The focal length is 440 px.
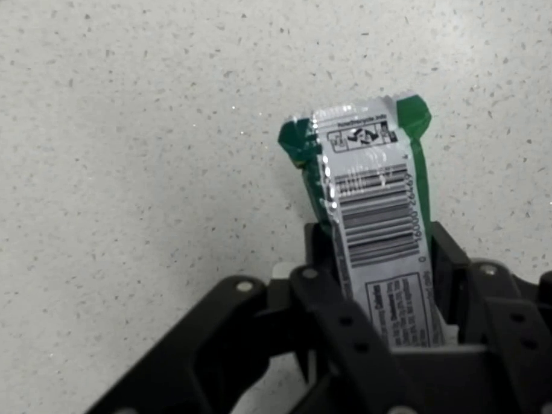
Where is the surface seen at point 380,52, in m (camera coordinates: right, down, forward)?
(0.054, -0.079, 0.226)

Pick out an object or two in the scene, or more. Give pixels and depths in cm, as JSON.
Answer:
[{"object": "candy bar", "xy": [377, 209], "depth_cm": 14.4}]

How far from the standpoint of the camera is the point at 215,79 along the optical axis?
0.793 feet

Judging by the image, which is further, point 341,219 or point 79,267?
point 79,267

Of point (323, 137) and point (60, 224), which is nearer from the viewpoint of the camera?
point (323, 137)

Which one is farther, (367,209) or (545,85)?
(545,85)

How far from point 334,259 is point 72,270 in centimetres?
19.6

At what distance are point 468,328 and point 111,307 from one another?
0.732ft

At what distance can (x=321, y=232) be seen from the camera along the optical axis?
15.5 cm

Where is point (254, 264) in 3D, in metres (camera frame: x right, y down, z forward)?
(-0.013, 0.034, 0.259)

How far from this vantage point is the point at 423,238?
14.6 centimetres

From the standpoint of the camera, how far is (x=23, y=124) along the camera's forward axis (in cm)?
26.3

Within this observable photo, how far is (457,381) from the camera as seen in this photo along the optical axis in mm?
87

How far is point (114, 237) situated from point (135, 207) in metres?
0.024

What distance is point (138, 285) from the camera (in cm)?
27.3

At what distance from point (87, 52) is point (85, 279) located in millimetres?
134

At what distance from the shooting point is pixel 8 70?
25.8 centimetres

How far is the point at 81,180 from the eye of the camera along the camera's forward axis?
0.867ft
